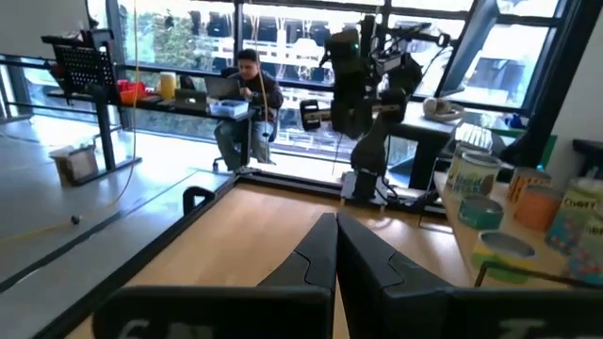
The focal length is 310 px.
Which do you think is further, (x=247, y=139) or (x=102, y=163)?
(x=102, y=163)

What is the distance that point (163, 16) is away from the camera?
350.6cm

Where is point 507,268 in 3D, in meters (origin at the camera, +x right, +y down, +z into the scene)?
(0.226, 0.107, 0.337)

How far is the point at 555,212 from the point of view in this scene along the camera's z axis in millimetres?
470

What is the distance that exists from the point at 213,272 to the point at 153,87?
2.67 m

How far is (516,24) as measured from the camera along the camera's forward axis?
2.64 metres

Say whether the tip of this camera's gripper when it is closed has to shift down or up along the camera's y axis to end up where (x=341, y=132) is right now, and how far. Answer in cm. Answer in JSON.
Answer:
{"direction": "up", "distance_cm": 9.1}

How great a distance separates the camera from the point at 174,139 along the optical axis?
13.088 feet

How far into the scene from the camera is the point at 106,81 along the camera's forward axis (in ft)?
7.49

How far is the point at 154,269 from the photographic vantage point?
0.53 metres

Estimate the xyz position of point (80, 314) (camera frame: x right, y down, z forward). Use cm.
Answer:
(-31.4, 20.0, 42.3)

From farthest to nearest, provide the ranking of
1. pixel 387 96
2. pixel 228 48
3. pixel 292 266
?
pixel 228 48
pixel 387 96
pixel 292 266

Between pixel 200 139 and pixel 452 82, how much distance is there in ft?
10.73

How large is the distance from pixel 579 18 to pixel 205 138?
3.65 m

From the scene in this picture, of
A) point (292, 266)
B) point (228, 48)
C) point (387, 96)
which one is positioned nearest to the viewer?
point (292, 266)

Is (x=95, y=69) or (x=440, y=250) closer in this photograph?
(x=440, y=250)

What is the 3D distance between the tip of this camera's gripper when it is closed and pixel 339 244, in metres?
0.02

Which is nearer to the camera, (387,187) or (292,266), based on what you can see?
(292,266)

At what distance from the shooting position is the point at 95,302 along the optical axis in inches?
17.51

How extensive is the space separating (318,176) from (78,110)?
13.037ft

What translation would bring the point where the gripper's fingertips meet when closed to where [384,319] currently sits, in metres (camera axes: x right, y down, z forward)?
(0.005, 0.009, -0.052)

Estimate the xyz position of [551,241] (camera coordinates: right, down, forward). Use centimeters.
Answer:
(36.2, 10.1, 44.2)

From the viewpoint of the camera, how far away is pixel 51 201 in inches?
95.58

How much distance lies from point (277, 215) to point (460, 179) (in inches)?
16.52

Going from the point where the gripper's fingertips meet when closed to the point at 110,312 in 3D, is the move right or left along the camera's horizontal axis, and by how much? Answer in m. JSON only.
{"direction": "left", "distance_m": 0.033}

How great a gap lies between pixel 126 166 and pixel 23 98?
178.5 centimetres

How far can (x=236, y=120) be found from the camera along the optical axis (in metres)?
2.34
